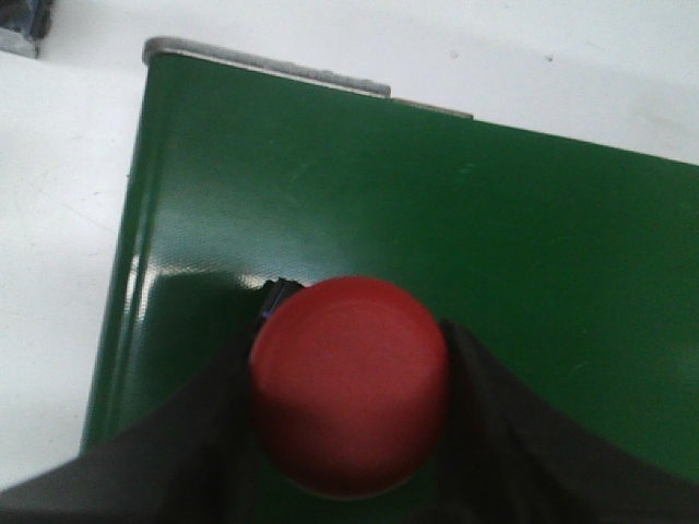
Input: Can the hand, opened 3 inches, get around the red button near (351, 362)?
(1) No (2) Yes
Output: (2)
